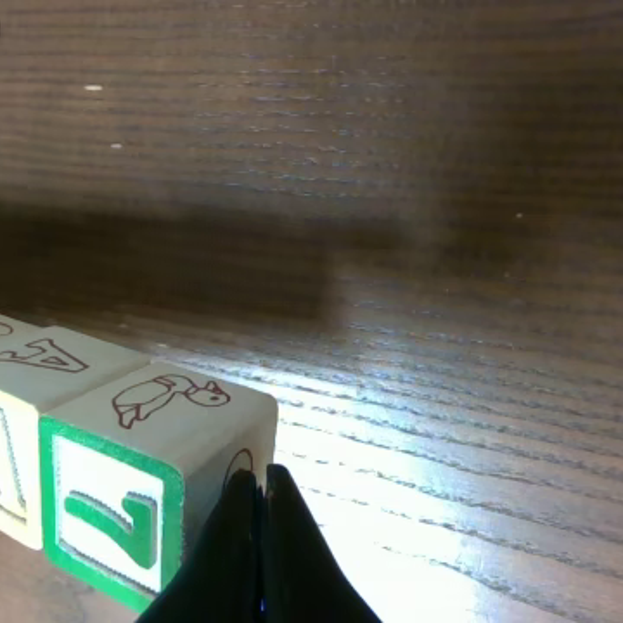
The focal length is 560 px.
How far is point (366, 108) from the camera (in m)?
0.14
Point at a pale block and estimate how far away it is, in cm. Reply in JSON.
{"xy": [147, 442], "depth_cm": 8.6}
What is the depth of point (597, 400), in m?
0.13
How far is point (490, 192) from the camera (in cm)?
12.9
